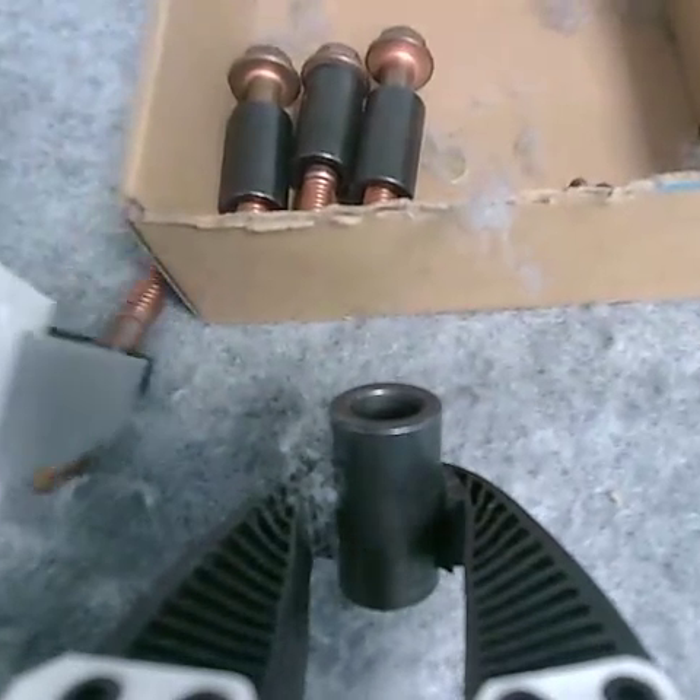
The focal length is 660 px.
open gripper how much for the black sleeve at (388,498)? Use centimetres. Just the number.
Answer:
1.8
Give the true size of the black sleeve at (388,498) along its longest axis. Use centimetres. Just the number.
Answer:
3.9
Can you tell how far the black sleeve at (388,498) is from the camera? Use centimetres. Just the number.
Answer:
10.5
